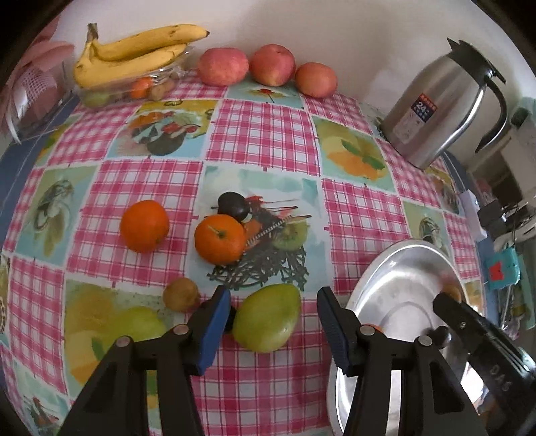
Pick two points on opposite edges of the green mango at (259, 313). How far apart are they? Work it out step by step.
Physical size ≈ 3.8 cm
Edge pixels: (239, 306), (296, 326)
Size in the image = √((296 - 239)² + (326 - 306)²) = 60 px
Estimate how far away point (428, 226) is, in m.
0.238
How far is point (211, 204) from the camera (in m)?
0.173
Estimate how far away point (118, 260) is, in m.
0.134
